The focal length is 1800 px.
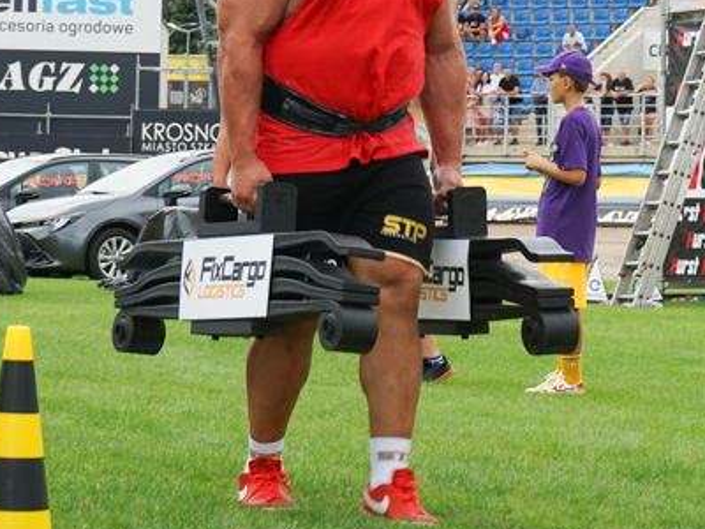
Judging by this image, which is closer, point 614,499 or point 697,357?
point 614,499

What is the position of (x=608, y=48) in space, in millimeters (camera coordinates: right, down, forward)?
(5596, -4720, 38959)

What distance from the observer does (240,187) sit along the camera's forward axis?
211 inches

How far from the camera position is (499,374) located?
34.7 ft

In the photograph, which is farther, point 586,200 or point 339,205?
point 586,200

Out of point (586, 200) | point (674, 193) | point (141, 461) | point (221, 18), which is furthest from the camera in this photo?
point (674, 193)

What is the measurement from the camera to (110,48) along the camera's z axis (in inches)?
1419

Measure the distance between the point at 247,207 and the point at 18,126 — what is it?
1174 inches

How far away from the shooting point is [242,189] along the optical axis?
5.36 metres

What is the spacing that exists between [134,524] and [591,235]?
5541mm

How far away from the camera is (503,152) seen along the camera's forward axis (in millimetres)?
29799

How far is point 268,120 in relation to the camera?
5523 mm

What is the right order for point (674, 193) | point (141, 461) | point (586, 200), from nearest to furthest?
point (141, 461) < point (586, 200) < point (674, 193)

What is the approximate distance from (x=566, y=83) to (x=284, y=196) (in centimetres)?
506

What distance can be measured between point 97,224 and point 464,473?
45.7 feet

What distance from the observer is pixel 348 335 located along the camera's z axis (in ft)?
16.1

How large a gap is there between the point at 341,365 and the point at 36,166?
12.6 m

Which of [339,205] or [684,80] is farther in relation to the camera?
[684,80]

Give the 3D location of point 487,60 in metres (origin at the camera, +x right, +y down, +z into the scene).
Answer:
(3.07, -4.64, 40.80)

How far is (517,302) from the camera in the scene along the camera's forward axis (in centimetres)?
562

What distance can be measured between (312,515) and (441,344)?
713 cm

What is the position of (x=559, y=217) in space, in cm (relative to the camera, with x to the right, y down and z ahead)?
(117, -26, 1010)

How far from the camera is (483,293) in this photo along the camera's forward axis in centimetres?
569
